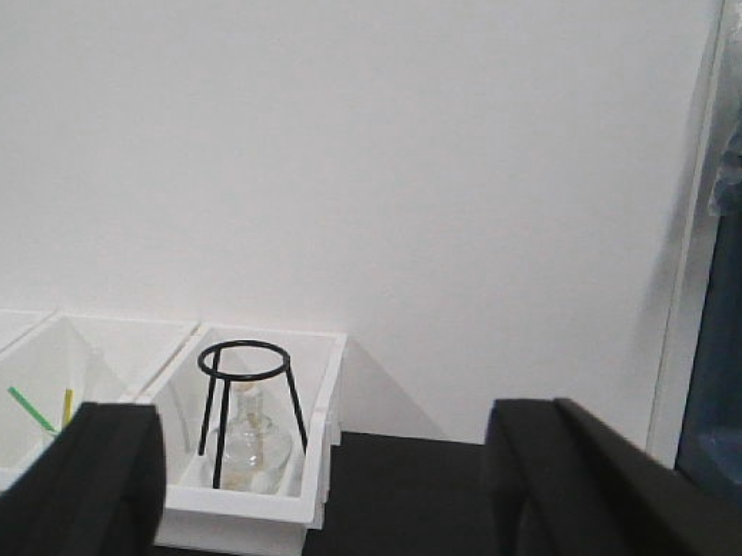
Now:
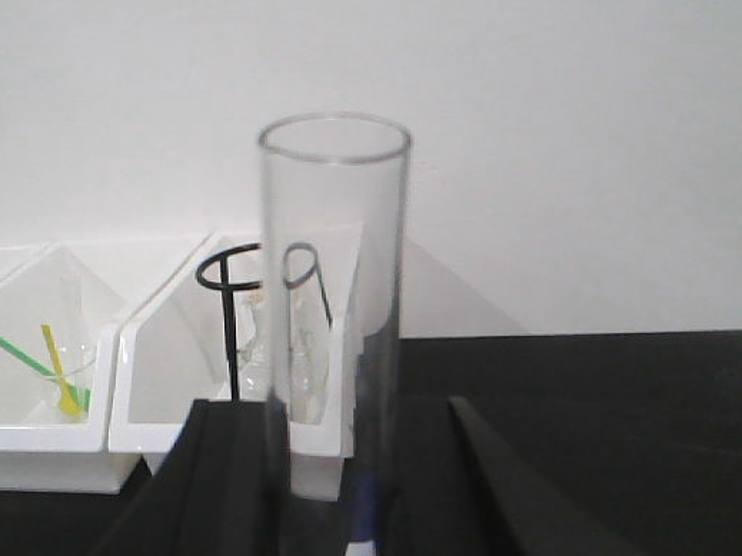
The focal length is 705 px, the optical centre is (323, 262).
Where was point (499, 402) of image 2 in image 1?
[424, 494]
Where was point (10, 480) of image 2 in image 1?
hidden
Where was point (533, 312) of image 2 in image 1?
[457, 422]
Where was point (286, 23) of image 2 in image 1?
[292, 167]
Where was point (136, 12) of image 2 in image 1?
[170, 138]
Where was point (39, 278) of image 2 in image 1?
[47, 343]
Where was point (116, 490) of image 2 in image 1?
hidden
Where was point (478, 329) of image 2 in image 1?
[410, 431]
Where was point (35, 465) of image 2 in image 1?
hidden
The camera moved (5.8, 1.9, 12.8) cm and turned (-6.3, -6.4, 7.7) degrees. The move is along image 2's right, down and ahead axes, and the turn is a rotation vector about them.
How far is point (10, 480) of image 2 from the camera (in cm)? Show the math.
In image 1: hidden, so can't triangulate
Depth ≈ 51.5 cm
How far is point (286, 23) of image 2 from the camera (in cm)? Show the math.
In image 1: (292, 167)
Lens distortion: small
With the camera's turn undone = (292, 167) rotated by (6.3, 6.4, -7.7) degrees = (353, 86)
Parallax in x = 353 − 286 = 67 px
Pixels from centre = 353 − 323 = 30 px
Depth = (focal length × move right − pixels from centre × move ahead) ÷ parallax = (705 × 5.8 − 30 × 12.8) ÷ 67 = (4089 − 384) ÷ 67 = 3705 ÷ 67 = 55.3 cm
